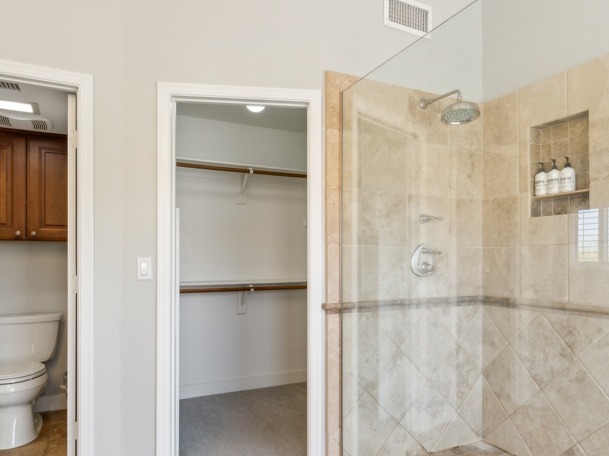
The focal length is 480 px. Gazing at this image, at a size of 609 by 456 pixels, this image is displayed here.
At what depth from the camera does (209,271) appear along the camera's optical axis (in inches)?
153

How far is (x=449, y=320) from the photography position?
1911 mm

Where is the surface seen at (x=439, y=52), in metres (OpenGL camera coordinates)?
(0.58, 0.74, -2.00)

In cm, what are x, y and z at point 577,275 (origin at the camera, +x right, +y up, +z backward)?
(86, -15, -143)

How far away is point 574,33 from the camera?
4.87 feet

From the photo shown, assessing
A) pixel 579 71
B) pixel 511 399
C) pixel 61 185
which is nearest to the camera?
pixel 579 71

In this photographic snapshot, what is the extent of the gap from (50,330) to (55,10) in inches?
82.5

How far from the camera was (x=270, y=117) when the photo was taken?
3.82 meters

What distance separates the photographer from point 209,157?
387 cm

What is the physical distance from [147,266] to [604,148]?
6.27 ft

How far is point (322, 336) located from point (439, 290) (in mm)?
672

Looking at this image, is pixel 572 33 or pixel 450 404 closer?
pixel 572 33

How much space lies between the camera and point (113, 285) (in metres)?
2.26

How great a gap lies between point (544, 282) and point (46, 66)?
2.21 m

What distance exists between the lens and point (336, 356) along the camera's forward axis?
2.36m

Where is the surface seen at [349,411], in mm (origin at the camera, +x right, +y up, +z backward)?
(225, -911, -2304)

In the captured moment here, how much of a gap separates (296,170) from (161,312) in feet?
6.68

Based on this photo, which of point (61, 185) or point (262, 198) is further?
point (262, 198)

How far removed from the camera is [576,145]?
4.80 ft

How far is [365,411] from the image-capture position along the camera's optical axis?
87.4 inches

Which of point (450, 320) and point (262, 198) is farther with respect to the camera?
point (262, 198)

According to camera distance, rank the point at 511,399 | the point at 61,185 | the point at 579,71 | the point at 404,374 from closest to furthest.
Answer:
1. the point at 579,71
2. the point at 511,399
3. the point at 404,374
4. the point at 61,185

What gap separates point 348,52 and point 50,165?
2242 millimetres
